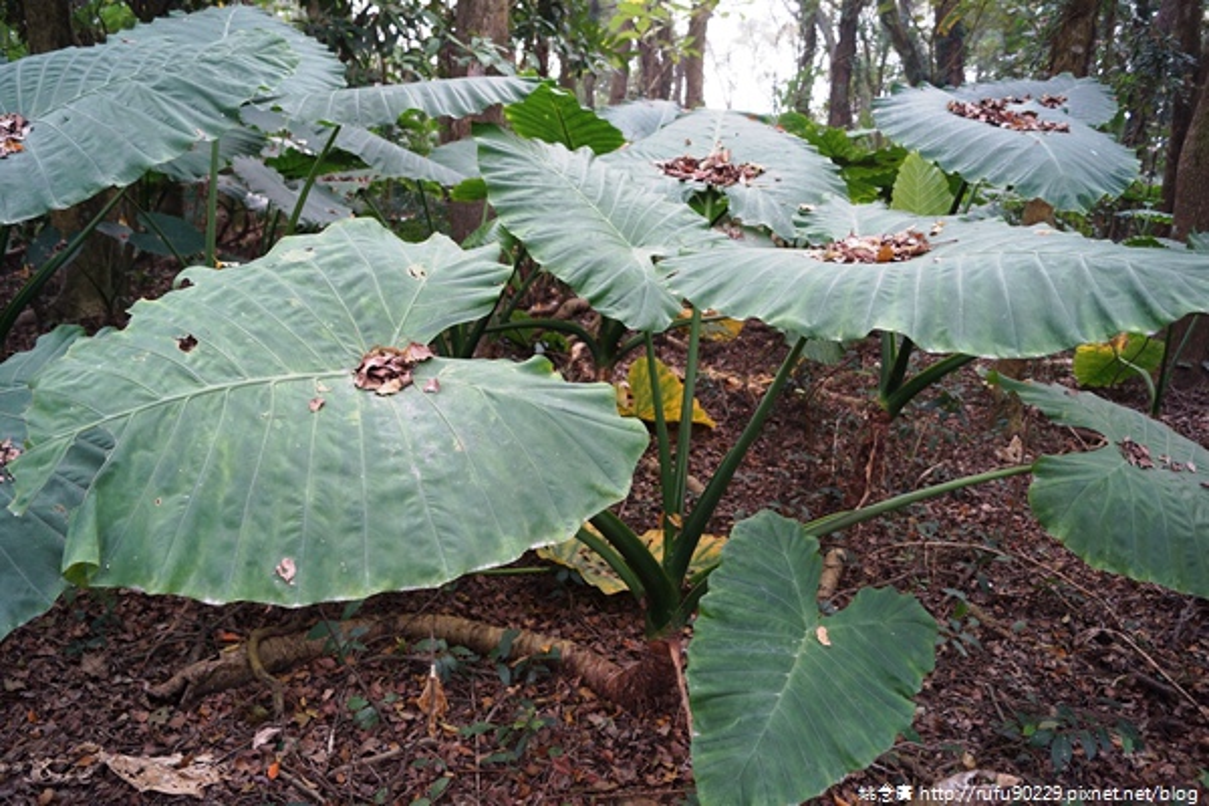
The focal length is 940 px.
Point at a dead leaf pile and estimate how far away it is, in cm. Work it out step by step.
Position in the image: (1010, 115)
Edge pixels: (950, 109), (1068, 123)
Size in pixels = sqrt((1068 - 950)^2 + (123 - 109)^2) = 119 px
Real size: about 24.0 cm
Distance = focal length * real size / size in pixels = 940 * 24.0 / 119 = 189.6 cm
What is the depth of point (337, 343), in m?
1.139
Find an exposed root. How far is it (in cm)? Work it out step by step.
Position in the image: (422, 627)
Edge pixels: (152, 688), (672, 663)
Size in pixels = sqrt((672 - 152)^2 + (688 - 663)^2) = 521 px
Real size: about 86.8 cm
Distance = focal length * real size / size in pixels = 940 * 86.8 / 521 = 156.6 cm
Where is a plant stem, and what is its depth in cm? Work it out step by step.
Position in the image: (730, 468)
Edge pixels: (667, 575), (802, 339)
Size in pixels = sqrt((802 - 667)^2 + (575 - 339)^2) = 272 px
Real size: about 41.1 cm
Distance = focal length * real size / size in pixels = 940 * 41.1 / 272 = 142.0 cm
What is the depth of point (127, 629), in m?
1.691
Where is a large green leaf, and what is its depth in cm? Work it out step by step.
Position in the image: (311, 438)
Edge pixels: (27, 450), (637, 426)
Size in pixels = sqrt((637 - 27)^2 + (450 - 426)^2) = 610 px
Real size: about 65.2 cm
Distance = focal length * real size / size in pixels = 940 * 65.2 / 610 = 100.5 cm
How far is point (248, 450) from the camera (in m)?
0.992
